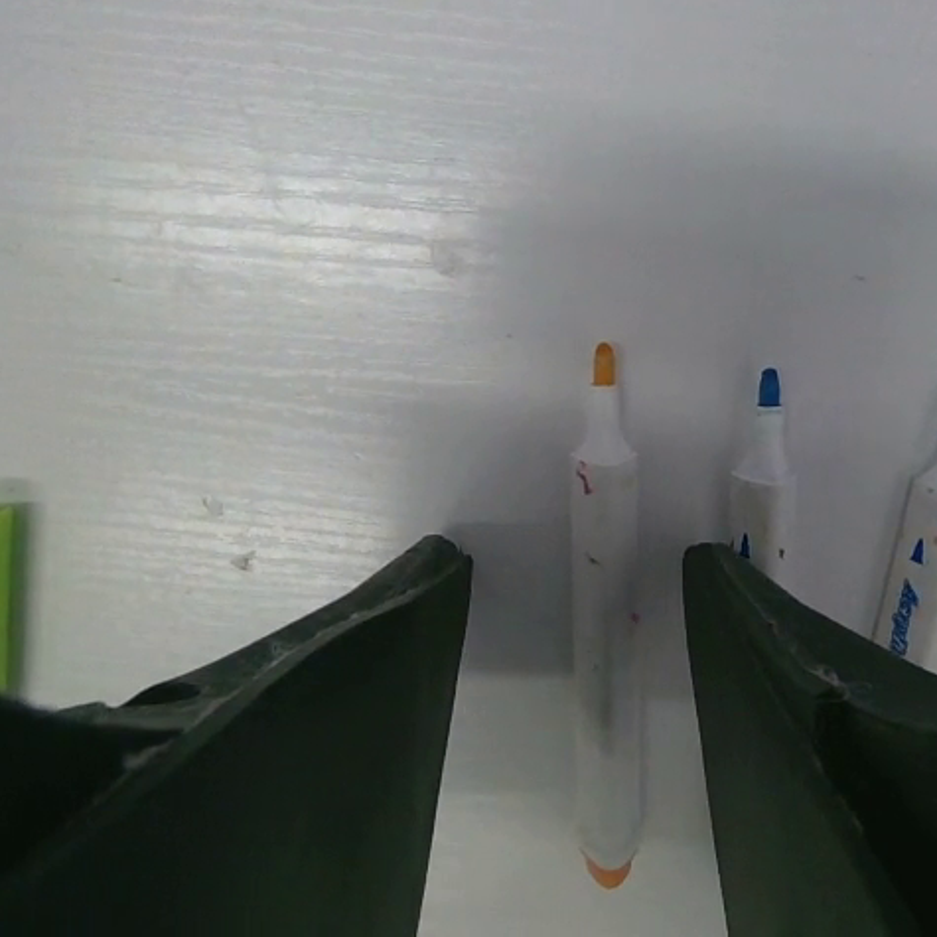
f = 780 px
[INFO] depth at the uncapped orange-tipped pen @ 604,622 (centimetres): 15.5
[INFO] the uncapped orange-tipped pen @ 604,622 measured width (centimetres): 1.4
